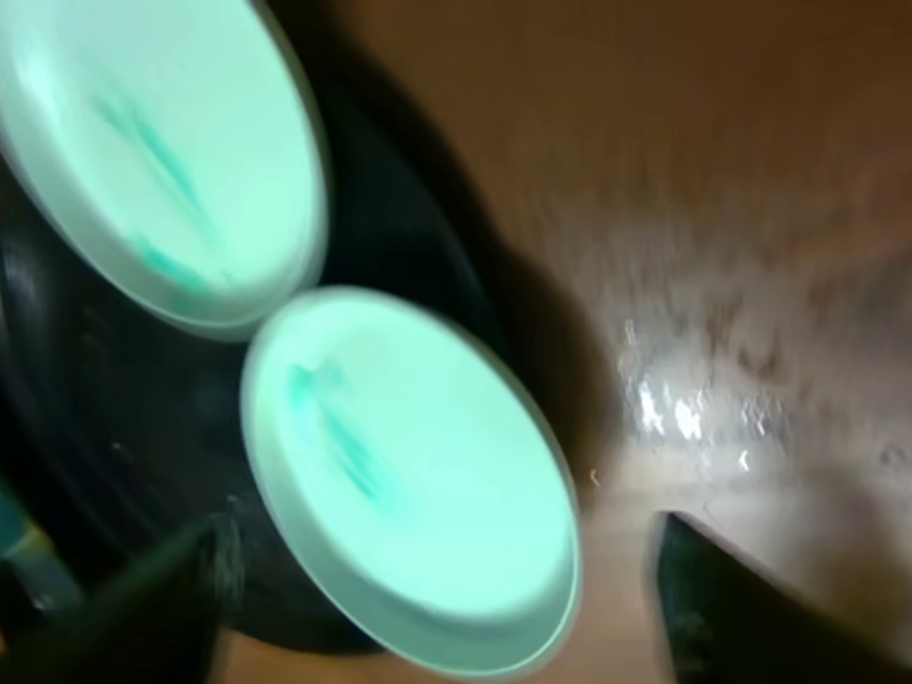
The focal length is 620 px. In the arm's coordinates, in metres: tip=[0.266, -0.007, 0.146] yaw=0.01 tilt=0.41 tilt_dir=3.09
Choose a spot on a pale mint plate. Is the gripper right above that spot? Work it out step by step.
Pale mint plate: at (145, 97)
Where the gripper would land: (609, 277)
Error right in the picture: about -0.204 m
Error up in the picture: about 0.061 m
Picture right, in the arm's axes = (cos(yaw), sin(yaw)) = (cos(0.01), sin(0.01)) = (1.000, 0.010)
Picture up, in the arm's axes = (-sin(yaw), cos(yaw)) = (-0.010, 1.000)
Move = error right * picture right + error up * picture up = -0.204 * (1.000, 0.010) + 0.061 * (-0.010, 1.000) = (-0.205, 0.059) m
Goal = tip + move = (0.266, -0.007) + (-0.205, 0.059) = (0.061, 0.052) m
Length of the move = sqrt((-0.205)^2 + 0.059^2) = 0.213 m
Lined up (within 0.02 m)? 0.213 >= 0.02, so no
